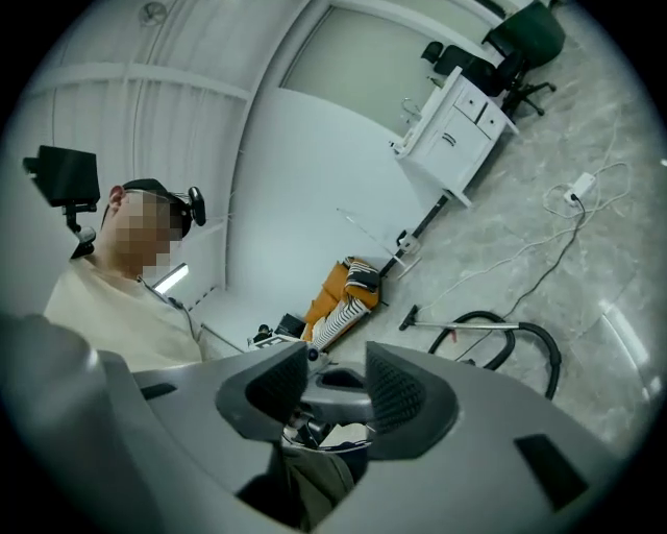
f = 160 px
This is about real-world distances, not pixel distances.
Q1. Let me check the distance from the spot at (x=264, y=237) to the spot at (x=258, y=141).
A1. 1.41 m

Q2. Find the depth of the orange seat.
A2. 2.28 m

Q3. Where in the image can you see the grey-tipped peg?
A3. I don't see a grey-tipped peg.

